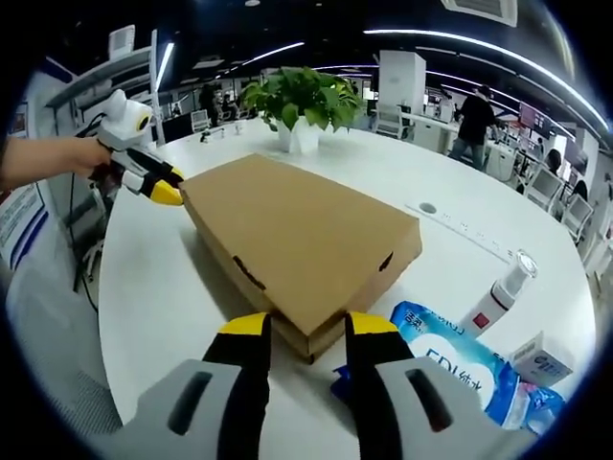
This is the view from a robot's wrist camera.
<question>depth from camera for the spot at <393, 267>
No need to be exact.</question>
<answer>6 inches</answer>
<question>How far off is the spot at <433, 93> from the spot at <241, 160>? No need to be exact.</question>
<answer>265 inches</answer>
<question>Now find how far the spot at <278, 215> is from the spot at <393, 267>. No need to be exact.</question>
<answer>4 inches</answer>
